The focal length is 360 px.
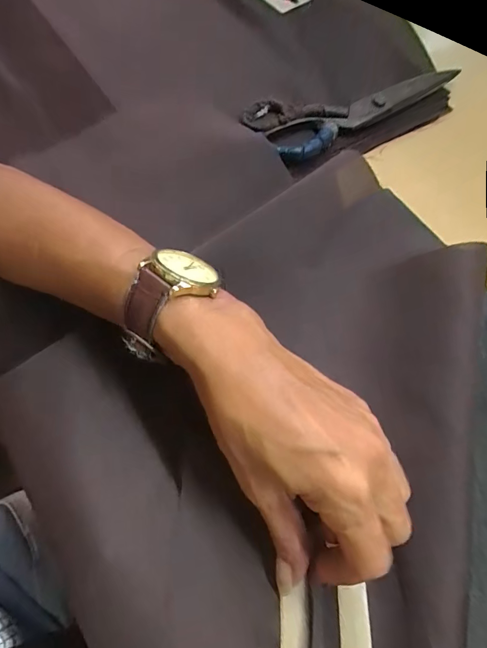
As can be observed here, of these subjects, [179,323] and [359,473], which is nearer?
[359,473]

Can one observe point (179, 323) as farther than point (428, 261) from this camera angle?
No

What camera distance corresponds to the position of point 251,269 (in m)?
0.23

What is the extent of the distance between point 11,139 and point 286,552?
39.1cm

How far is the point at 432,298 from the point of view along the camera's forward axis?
0.701ft

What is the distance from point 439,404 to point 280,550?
104mm

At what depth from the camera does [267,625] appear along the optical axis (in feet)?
0.55

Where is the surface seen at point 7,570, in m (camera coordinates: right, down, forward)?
(-0.192, 0.200, 0.291)

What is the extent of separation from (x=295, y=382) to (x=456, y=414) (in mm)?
90

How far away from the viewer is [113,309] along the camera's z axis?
0.18 m

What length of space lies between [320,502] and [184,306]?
10.0cm

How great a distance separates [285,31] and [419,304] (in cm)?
31.7

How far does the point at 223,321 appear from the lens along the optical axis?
165 millimetres

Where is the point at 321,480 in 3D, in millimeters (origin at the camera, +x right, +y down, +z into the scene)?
(29, 59, 135)

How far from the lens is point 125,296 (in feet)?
0.56

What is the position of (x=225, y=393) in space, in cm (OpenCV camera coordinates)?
(-0.7, 2.9, 14.9)

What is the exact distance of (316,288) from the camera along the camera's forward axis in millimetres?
231

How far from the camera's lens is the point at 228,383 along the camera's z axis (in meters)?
0.15

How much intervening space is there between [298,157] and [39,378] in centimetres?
25.2

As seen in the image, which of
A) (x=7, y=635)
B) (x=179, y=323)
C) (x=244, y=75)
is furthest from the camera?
(x=244, y=75)

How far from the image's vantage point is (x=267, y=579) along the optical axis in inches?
6.88

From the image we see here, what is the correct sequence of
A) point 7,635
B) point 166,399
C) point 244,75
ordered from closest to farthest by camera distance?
point 166,399 → point 7,635 → point 244,75

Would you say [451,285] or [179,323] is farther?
[451,285]
